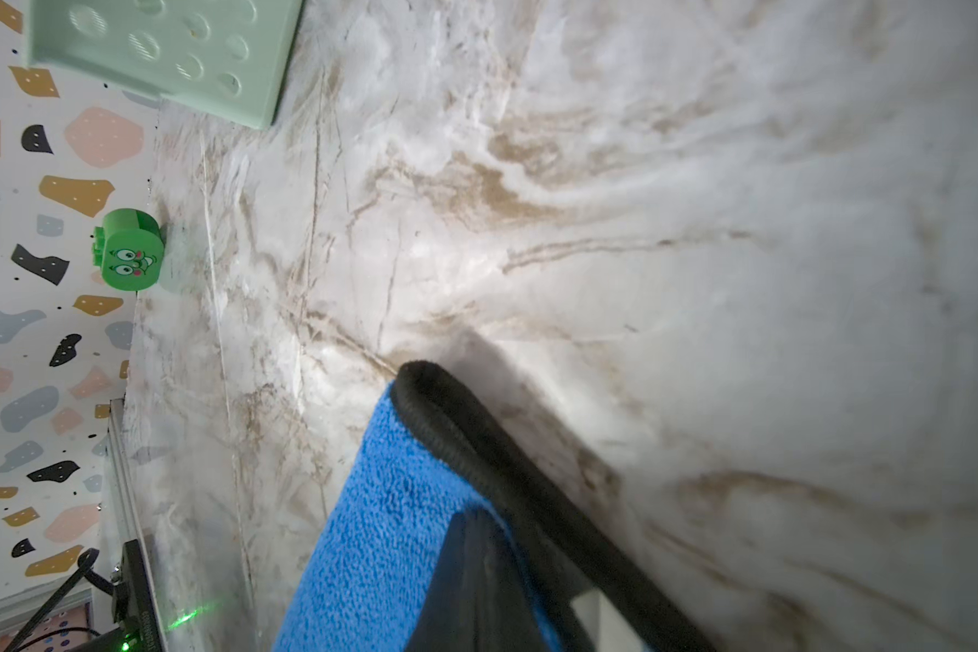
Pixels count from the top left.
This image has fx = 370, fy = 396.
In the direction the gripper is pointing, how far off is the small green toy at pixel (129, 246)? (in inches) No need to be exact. 10
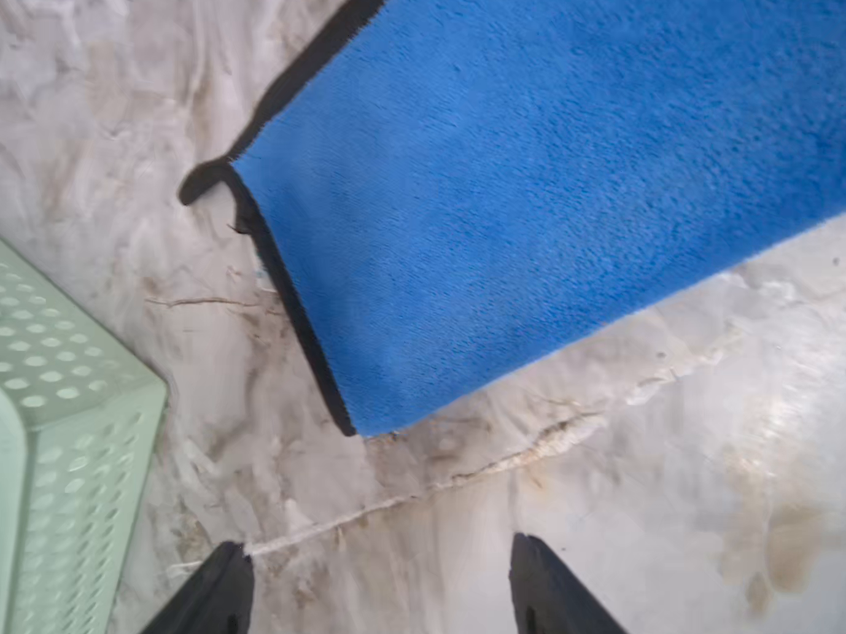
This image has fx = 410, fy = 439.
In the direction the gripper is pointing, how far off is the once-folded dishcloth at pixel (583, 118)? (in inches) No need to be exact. 4
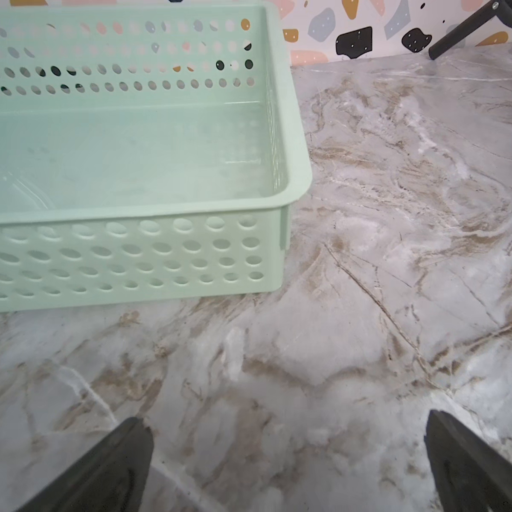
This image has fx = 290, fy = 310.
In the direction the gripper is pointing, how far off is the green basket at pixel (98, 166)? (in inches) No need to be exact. 8
